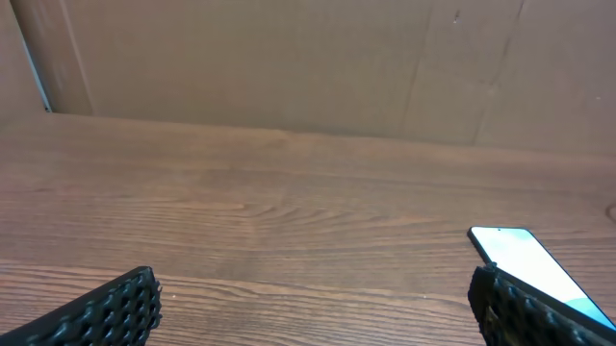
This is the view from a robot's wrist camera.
Please find the distance between the phone and the gripper's fingertips. (Unit: millimeters) A rough figure will do.
346 millimetres
